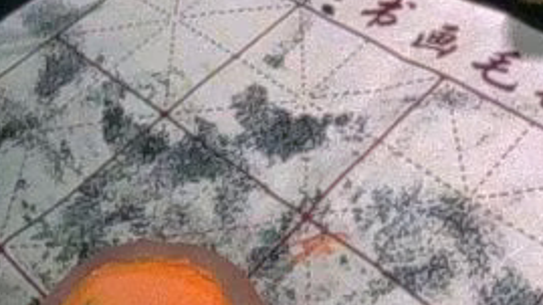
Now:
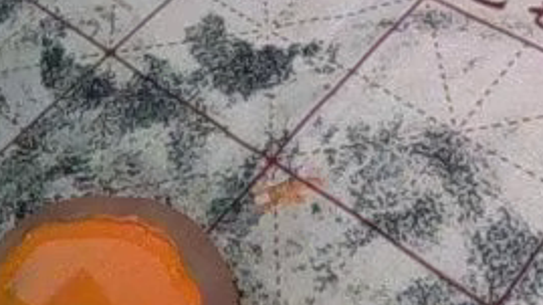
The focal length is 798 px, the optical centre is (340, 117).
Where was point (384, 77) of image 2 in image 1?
[407, 147]
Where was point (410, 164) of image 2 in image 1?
[427, 225]
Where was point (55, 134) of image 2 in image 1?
[114, 184]
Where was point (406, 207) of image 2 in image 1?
[422, 262]
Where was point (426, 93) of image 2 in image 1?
[443, 163]
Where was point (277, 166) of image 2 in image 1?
[310, 221]
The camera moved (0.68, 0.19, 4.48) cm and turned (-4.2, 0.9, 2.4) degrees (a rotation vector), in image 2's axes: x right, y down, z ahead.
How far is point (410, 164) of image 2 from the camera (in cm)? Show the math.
Match in image 1: (427, 225)
Lens distortion: small
Corrected for the turn = (427, 225) rotated by (4.2, -0.9, -2.4) degrees = (417, 162)
Parallax in x = 417 - 410 = 7 px, too small to triangulate
Depth ~ 29.1 cm
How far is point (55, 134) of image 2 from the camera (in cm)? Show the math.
Match in image 1: (114, 184)
Lens distortion: small
Corrected for the turn = (114, 184) rotated by (4.2, -0.9, -2.4) degrees = (103, 135)
Parallax in x = 103 - 55 = 48 px
Pixels from centre = 103 - 340 = -237 px
Depth = (focal length * move right - pixels from centre * move ahead) / parallax = (798 * 0.68 - (-237) * 4.48) / 48 = (542.64 - (-1061.76)) / 48 = 1604.4 / 48 = 33.4 cm
